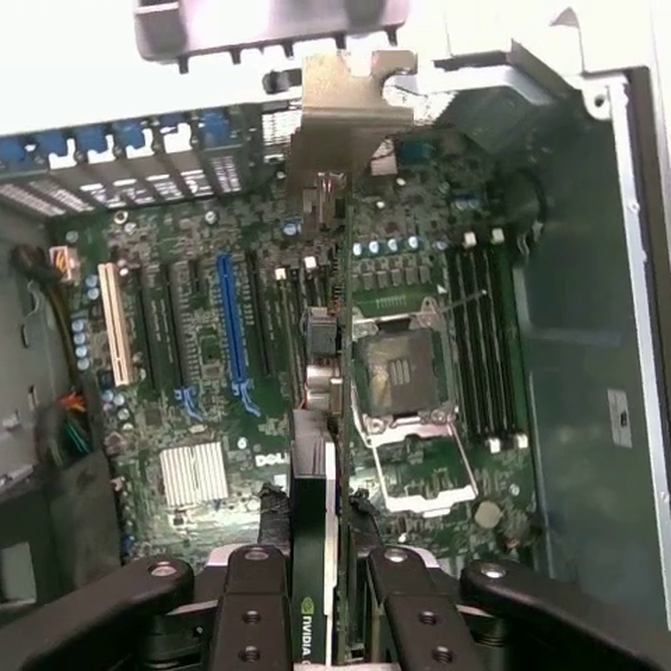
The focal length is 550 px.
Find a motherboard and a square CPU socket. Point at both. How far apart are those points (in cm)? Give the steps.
Motherboard: at (196, 294), depth ~ 39.5 cm
Square CPU socket: at (397, 359), depth ~ 40.0 cm
Difference in the image plane ~ 15.3 cm
Depth difference = 40.0 - 39.5 = 0.5 cm
Total distance = sqrt(difference in the image plane**2 + depth difference**2) = sqrt(15.3**2 + 0.5**2) = 15.3 cm
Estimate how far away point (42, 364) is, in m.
0.358
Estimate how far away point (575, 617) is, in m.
0.084
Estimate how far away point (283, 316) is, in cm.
39.7
